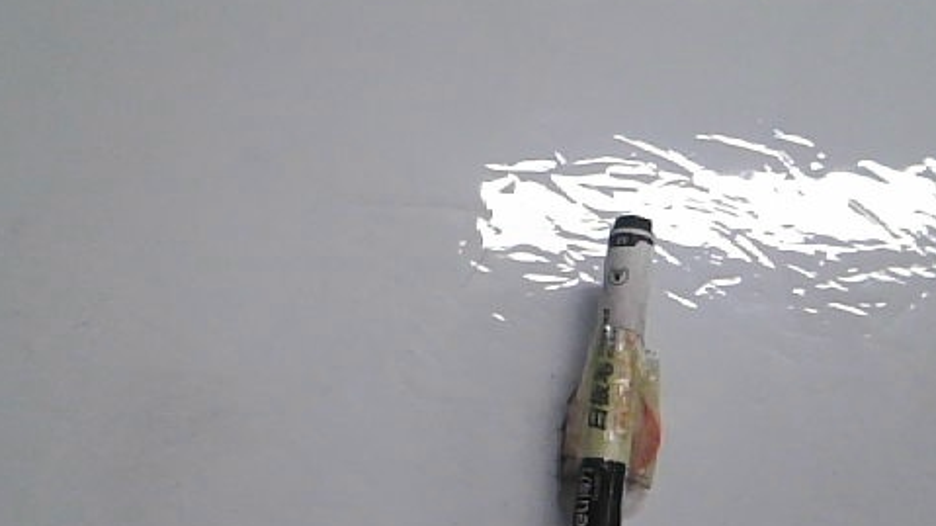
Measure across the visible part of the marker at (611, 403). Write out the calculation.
True size: about 2.6 cm
Opposite edges: (573, 403), (655, 403)
Size in pixels = 655 - 573 = 82 px
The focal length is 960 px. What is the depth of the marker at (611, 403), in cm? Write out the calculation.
Distance from the camera = focal length * true size / size in pixels = 960 * 2.6 / 82 = 30.4 cm
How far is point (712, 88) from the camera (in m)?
0.363
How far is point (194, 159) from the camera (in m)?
0.331
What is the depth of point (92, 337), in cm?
30.4
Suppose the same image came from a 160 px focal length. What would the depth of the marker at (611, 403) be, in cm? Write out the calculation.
Distance from the camera = focal length * true size / size in pixels = 160 * 2.6 / 82 = 5.1 cm
